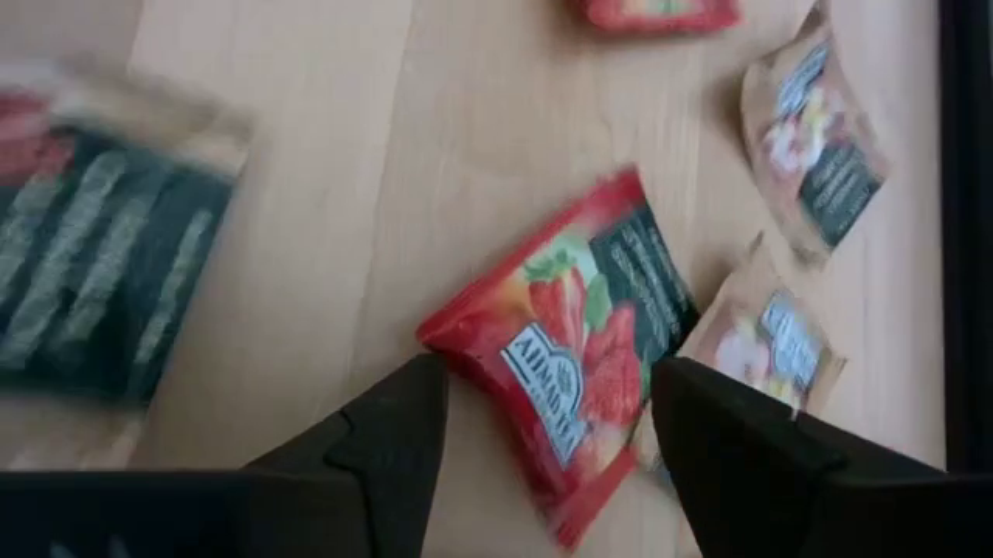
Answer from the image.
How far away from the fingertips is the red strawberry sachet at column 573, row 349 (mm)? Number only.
7
